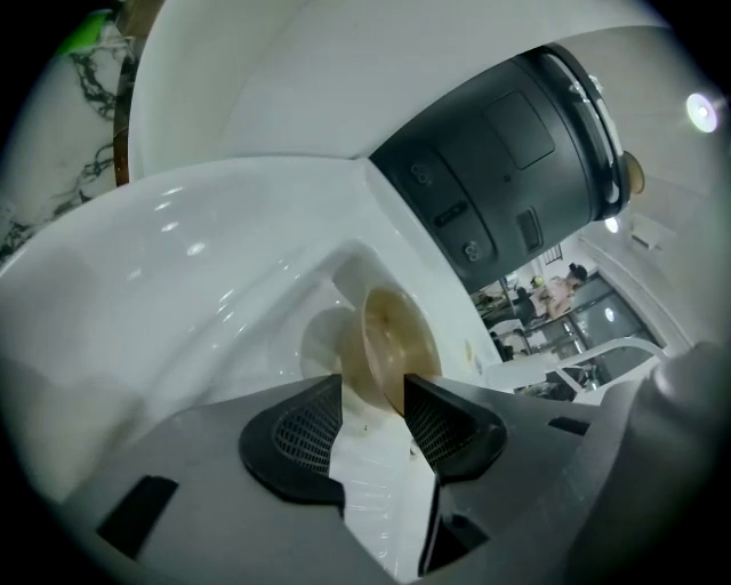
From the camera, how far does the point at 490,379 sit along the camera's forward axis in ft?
0.910

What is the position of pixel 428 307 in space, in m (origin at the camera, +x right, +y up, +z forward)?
(0.073, -0.021, 0.211)

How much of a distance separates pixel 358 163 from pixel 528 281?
2101 millimetres

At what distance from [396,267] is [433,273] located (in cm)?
7.5

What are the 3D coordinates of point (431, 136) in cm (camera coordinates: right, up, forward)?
(12.9, 33.1, 28.9)

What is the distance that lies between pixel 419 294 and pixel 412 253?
5.4 cm

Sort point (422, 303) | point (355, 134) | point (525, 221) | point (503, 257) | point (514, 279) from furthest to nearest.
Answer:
point (514, 279) > point (503, 257) > point (525, 221) > point (422, 303) > point (355, 134)

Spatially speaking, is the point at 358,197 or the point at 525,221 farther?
the point at 525,221

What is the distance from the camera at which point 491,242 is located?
1.241 feet

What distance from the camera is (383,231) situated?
186 millimetres

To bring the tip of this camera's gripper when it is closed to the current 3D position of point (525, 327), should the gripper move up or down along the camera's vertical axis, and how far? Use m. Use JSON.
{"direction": "down", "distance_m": 0.339}

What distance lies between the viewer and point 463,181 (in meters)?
0.321

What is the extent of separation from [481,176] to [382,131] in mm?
269

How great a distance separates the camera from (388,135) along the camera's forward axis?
0.641 ft

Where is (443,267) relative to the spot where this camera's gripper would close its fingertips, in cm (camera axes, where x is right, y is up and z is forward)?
(10.2, 8.8, 14.0)

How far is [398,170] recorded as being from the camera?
347 millimetres

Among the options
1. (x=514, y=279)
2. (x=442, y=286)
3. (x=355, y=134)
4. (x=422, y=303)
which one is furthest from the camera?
(x=514, y=279)

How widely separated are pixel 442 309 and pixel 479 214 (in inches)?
11.12

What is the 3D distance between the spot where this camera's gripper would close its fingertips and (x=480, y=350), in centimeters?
27.3

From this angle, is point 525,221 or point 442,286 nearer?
point 442,286

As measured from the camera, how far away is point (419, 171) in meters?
0.337

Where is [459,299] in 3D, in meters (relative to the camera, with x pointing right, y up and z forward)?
(0.145, -0.015, 0.266)

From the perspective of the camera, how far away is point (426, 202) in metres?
0.371

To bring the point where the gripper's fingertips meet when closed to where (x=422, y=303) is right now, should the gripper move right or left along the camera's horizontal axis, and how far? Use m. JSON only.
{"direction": "right", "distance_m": 0.054}

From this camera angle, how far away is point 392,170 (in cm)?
35.1

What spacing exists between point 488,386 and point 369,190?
39.5 cm

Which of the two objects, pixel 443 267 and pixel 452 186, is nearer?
pixel 443 267
